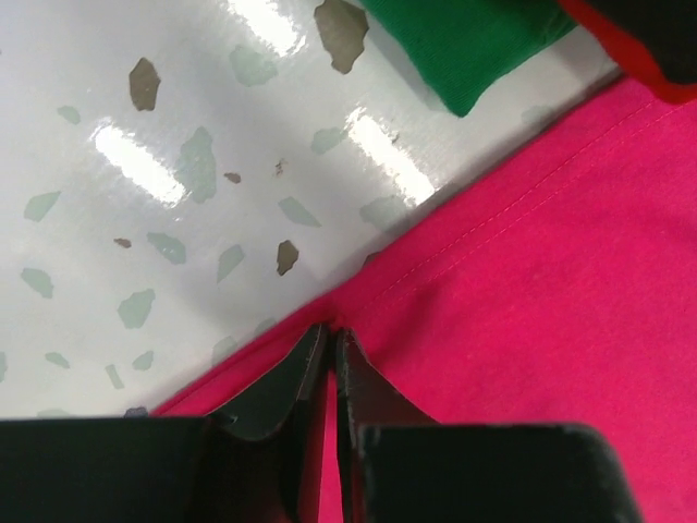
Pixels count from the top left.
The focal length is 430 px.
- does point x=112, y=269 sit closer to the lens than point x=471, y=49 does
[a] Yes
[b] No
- b
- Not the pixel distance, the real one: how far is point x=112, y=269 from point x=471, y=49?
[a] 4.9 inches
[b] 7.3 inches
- a
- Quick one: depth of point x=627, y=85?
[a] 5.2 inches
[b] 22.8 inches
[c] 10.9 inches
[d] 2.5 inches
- a
